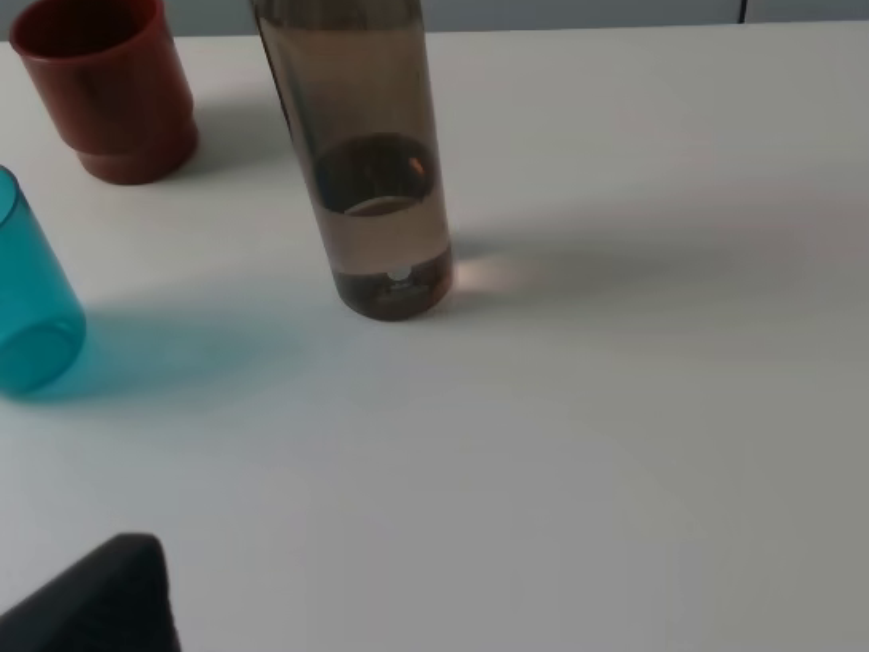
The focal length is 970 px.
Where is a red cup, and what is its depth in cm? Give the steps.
Position in the image: (107, 78)
Edge pixels: (49, 114), (176, 50)
Apparent size = sqrt((176 - 49)**2 + (114 - 50)**2) = 142 px
True size ~ 7.3 cm
Distance from the camera = focal length * true size / apparent size = 970 * 7.3 / 142 = 49.9 cm
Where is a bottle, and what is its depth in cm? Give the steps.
Position in the image: (359, 134)
Edge pixels: (291, 135), (431, 97)
Apparent size = sqrt((431 - 291)**2 + (135 - 97)**2) = 145 px
True size ~ 5.9 cm
Distance from the camera = focal length * true size / apparent size = 970 * 5.9 / 145 = 39.5 cm
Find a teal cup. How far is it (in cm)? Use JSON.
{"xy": [27, 303], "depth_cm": 42.9}
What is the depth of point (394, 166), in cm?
40.8
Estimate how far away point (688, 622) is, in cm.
37.2
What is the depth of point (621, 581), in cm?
38.4
